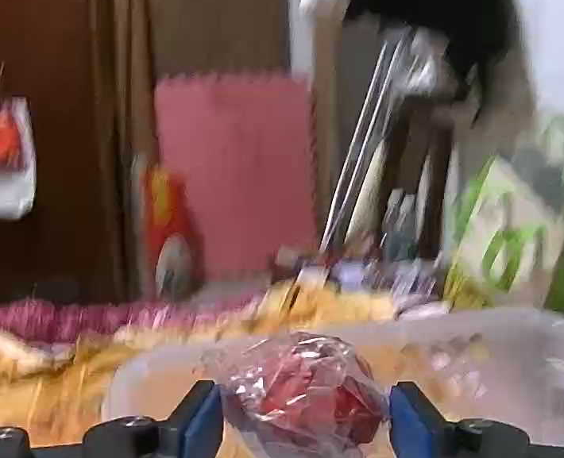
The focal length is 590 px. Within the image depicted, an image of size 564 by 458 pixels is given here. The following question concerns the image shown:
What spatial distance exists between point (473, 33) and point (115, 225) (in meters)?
1.671

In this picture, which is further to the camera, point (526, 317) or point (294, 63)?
point (294, 63)

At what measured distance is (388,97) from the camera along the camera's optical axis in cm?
180.2

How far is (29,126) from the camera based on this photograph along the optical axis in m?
2.137

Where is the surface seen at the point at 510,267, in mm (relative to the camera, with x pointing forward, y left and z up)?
(1011, -410, -67)

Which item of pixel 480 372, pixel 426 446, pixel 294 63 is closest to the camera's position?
pixel 426 446

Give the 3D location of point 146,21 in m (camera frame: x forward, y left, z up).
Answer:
(2.545, 0.620, 0.951)

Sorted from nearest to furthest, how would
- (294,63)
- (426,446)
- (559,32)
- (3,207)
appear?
(426,446)
(559,32)
(3,207)
(294,63)

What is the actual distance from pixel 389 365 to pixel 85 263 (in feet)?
7.019

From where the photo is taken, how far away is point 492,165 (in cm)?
104.5

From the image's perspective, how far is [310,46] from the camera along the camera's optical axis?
282.0 centimetres

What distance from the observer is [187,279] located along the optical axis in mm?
2670

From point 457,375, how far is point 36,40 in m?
2.187

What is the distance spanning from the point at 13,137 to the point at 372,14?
1534mm

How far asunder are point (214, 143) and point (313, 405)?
2.638m

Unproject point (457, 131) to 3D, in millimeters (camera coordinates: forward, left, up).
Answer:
(1537, -471, 267)

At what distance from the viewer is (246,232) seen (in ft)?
9.268

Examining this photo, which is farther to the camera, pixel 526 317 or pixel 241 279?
pixel 241 279

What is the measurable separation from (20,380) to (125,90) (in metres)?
1.726

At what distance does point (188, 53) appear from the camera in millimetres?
2691

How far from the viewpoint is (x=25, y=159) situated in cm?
213.5

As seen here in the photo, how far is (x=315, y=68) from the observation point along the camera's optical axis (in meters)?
2.816
